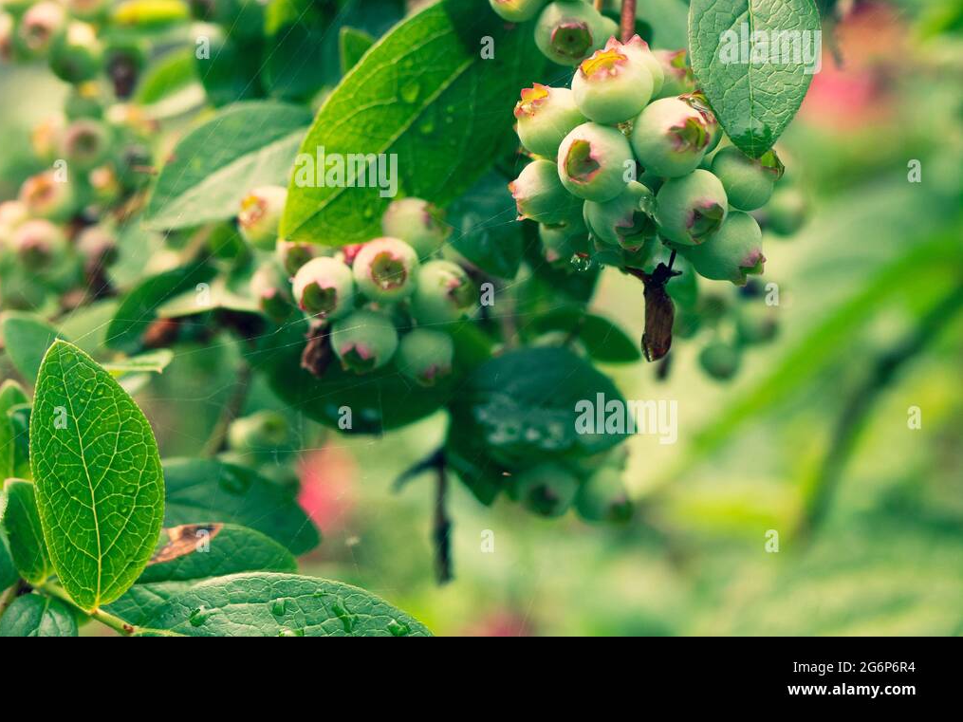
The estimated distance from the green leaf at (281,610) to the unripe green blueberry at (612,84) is 9.4cm.
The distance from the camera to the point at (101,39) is 31.6cm.
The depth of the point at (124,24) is 31.7cm.
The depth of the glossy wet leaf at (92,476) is 23.0cm.
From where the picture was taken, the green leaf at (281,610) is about 23.1cm away.
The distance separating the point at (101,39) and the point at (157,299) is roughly 6.7cm.
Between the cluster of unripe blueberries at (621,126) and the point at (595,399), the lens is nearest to the cluster of unripe blueberries at (621,126).
